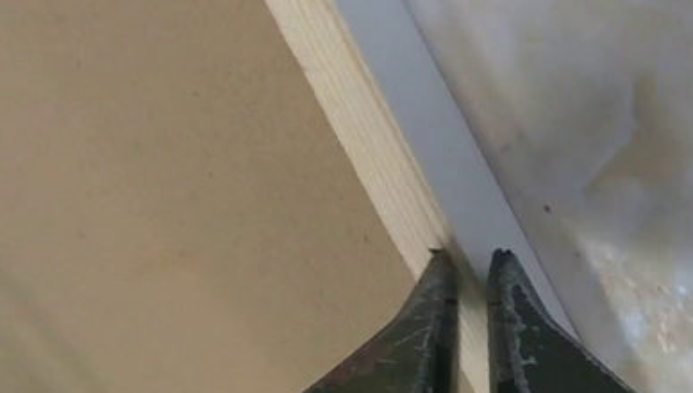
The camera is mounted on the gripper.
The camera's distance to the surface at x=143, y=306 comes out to 24.5 centimeters.
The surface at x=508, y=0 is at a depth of 14.3 centimeters.
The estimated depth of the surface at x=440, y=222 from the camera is 15.3 centimeters.
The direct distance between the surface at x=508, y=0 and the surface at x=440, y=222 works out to 4.5 centimeters.
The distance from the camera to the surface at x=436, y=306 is 11.3 centimeters.
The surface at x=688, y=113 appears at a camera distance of 12.8 centimeters.
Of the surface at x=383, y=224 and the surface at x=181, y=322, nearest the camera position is the surface at x=383, y=224.
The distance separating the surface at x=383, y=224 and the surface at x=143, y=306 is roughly 10.1 centimeters.
